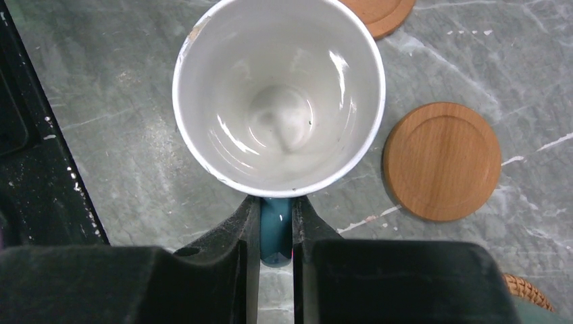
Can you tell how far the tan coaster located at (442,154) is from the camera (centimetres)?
About 21.8 centimetres.
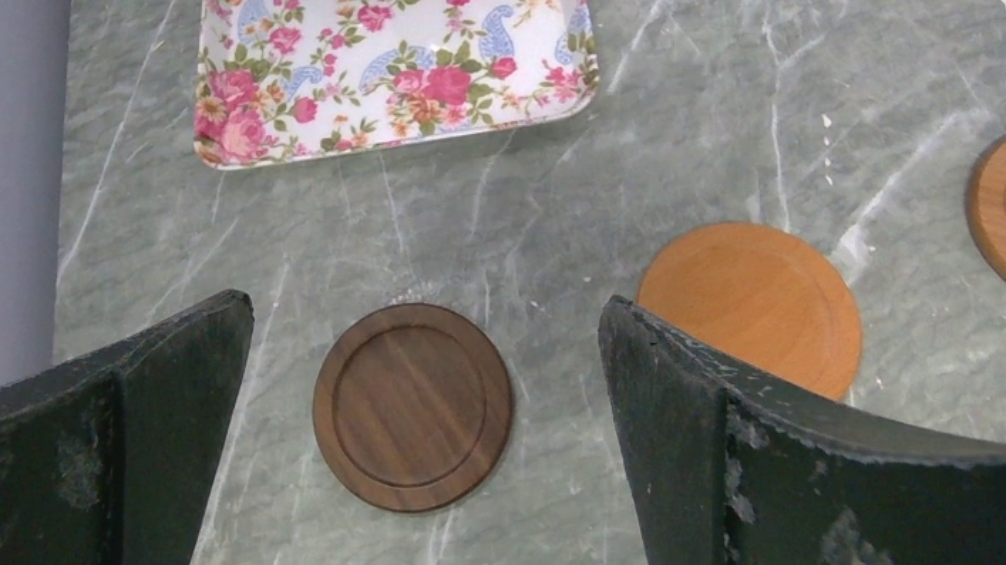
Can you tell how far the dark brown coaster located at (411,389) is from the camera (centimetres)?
About 27.5 centimetres.
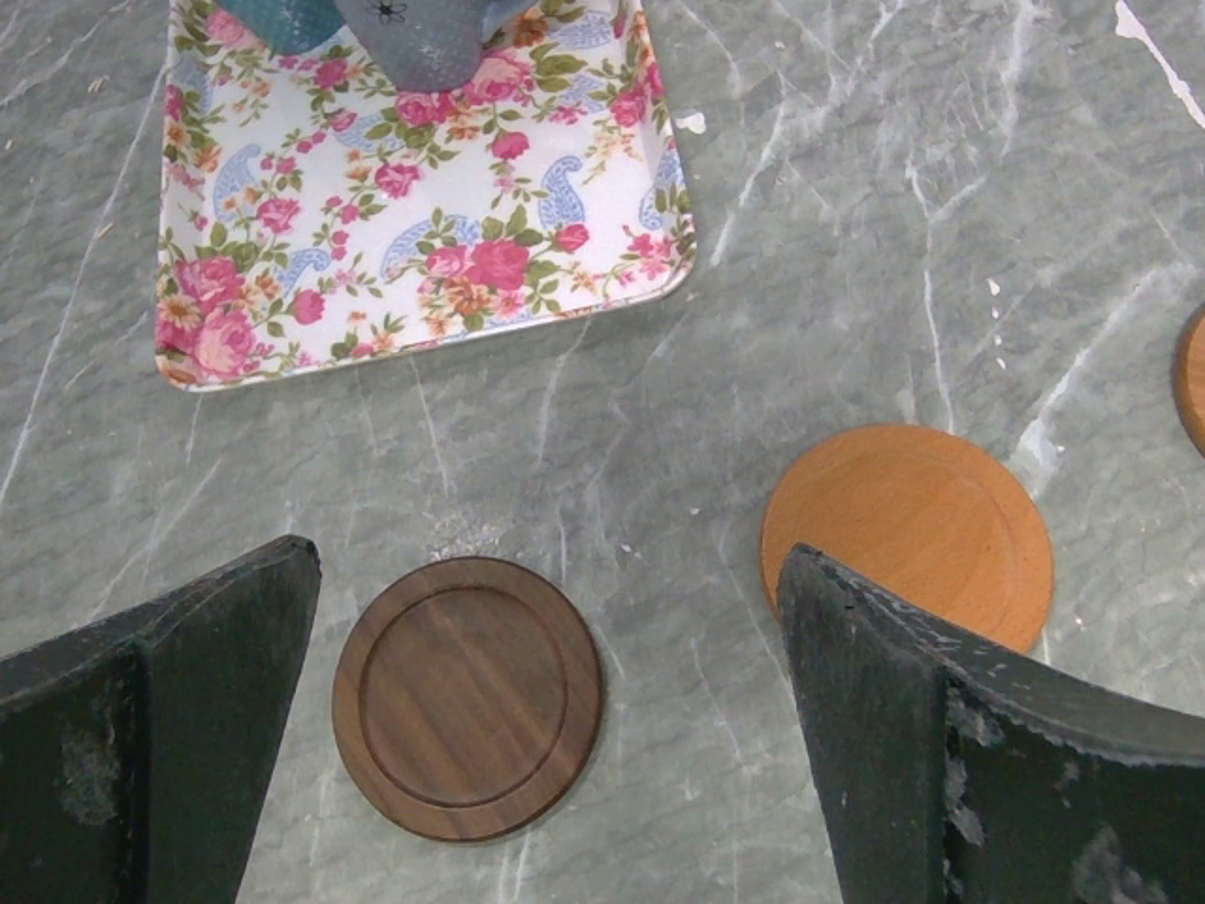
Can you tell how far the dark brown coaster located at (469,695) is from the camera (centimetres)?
About 26.5 centimetres.
